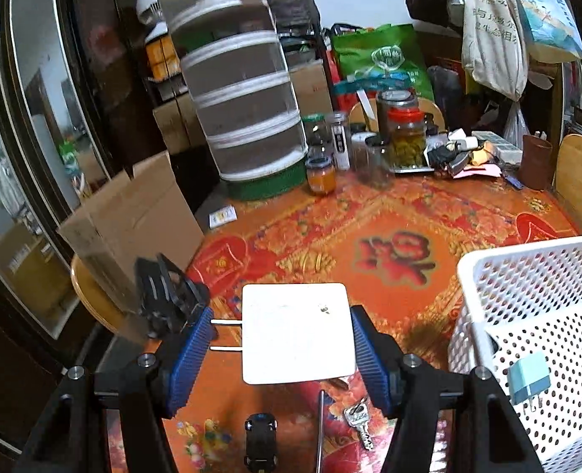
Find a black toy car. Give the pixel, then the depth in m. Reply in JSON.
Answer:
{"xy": [260, 443], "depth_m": 0.189}

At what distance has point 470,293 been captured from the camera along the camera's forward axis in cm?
15.6

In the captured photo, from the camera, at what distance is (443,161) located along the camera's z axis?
50.6 cm

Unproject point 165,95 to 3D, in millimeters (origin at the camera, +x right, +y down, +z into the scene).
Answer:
(-572, -657, 964)

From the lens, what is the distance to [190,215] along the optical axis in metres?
0.500

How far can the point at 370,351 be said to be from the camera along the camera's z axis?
80 millimetres

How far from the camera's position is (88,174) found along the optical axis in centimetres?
126.1

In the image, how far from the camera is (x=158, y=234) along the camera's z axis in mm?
401

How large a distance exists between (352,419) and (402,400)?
204 mm

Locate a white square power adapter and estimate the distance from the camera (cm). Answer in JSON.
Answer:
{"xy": [297, 334], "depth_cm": 10.2}

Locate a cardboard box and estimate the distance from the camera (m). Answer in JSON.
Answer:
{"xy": [135, 225], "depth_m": 0.349}

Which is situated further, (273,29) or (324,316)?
(273,29)

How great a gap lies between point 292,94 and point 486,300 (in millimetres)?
580

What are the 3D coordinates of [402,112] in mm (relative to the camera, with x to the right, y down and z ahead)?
(264, -290, 513)

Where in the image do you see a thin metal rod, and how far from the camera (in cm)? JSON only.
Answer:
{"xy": [319, 439], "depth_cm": 19.8}

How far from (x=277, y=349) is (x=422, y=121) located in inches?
24.37

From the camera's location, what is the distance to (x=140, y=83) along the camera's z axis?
0.891 meters

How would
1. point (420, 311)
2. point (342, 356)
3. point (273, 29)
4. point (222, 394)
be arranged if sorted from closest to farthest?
point (342, 356), point (222, 394), point (420, 311), point (273, 29)

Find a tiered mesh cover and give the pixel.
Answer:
(244, 90)

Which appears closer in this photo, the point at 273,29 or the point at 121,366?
the point at 121,366

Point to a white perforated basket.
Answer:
[539,279]

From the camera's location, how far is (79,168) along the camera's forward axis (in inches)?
49.38

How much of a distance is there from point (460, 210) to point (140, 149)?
116.3cm
